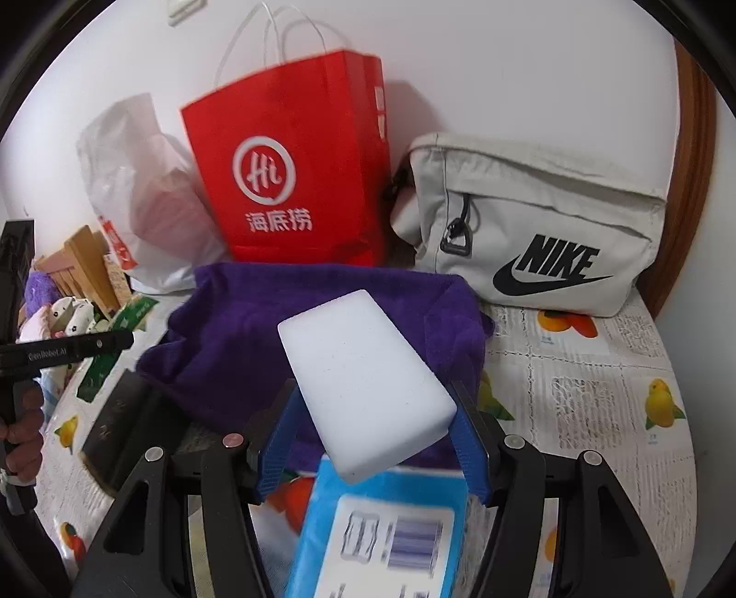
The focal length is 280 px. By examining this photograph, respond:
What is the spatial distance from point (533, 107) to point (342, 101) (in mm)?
254

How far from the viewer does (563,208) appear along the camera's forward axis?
22.2 cm

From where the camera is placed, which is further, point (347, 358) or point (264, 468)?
point (347, 358)

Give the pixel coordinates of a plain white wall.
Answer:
(506, 69)

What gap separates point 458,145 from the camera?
230 millimetres

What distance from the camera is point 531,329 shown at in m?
0.279

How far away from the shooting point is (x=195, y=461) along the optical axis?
64mm

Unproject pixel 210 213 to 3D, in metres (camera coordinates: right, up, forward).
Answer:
(-0.262, 0.159, 0.380)

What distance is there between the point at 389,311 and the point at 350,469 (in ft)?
0.752

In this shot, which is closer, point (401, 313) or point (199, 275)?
point (401, 313)

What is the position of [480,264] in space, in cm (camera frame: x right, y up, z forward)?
(11.0, 5.0, 27.5)

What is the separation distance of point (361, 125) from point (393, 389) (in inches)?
10.10

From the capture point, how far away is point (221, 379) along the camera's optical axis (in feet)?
0.857

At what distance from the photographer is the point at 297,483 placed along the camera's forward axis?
189 millimetres

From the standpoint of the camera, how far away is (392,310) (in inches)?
12.12

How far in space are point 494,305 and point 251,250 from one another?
32.7 centimetres

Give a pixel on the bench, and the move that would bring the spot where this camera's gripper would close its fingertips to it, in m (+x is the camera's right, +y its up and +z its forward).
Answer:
(598, 368), offset (0.239, -0.023, 0.098)

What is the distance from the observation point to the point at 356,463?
0.286 feet

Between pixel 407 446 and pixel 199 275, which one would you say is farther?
pixel 199 275
